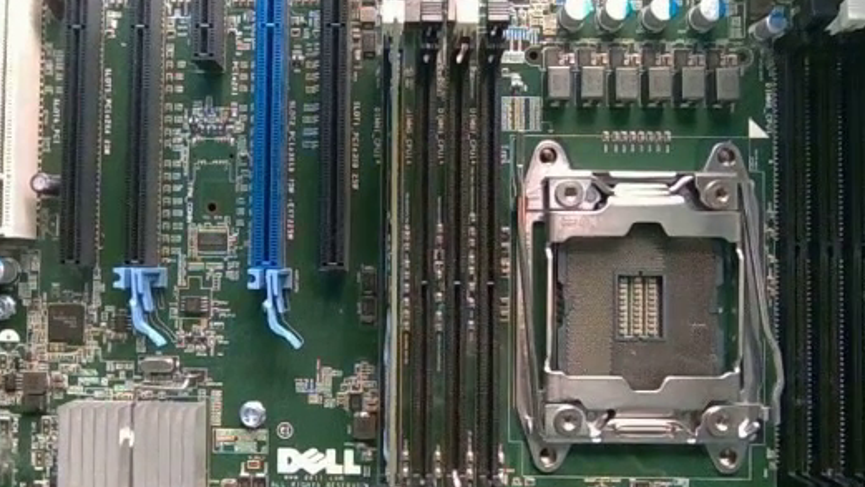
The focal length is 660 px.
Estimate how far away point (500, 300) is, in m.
0.20
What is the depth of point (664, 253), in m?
0.20
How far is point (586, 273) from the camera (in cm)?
20.3
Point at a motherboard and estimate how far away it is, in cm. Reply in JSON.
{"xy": [424, 175], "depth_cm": 20.8}
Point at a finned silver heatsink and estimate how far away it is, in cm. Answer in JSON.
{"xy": [131, 457], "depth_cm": 20.1}
